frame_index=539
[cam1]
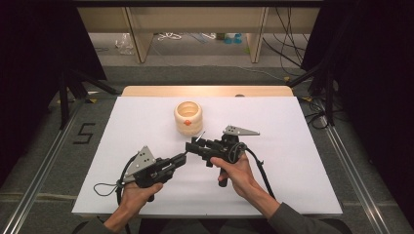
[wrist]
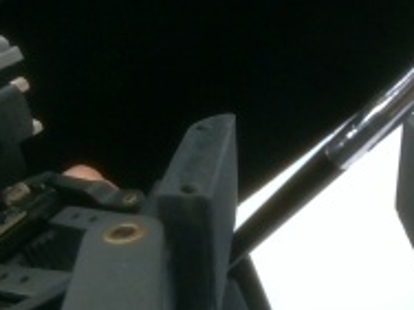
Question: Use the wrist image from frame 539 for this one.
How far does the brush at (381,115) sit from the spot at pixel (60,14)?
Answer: Roughly 0.992 m.

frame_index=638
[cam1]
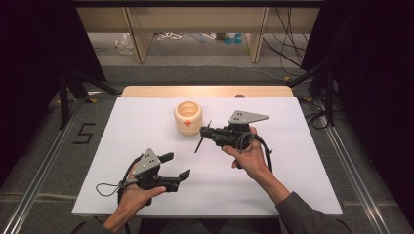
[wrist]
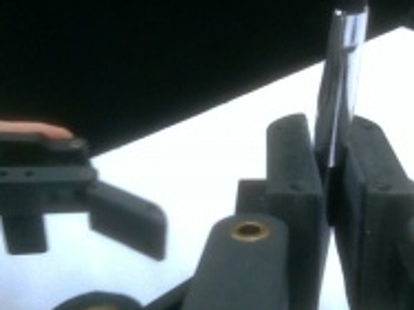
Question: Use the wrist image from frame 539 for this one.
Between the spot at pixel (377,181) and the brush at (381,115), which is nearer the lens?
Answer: That would be the brush at (381,115).

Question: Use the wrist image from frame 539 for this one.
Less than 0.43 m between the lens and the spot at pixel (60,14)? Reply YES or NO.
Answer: NO.

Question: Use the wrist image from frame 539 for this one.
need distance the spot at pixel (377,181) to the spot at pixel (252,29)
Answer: It comes to 0.767 m.

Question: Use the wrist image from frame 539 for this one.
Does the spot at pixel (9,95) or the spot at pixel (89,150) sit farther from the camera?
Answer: The spot at pixel (89,150) is the more distant one.

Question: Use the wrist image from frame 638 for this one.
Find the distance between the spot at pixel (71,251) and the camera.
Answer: Maybe 0.404 m.

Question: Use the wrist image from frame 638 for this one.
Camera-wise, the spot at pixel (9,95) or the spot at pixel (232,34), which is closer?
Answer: That would be the spot at pixel (9,95).

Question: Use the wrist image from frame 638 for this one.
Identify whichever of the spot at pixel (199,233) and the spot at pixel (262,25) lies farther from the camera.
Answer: The spot at pixel (262,25).

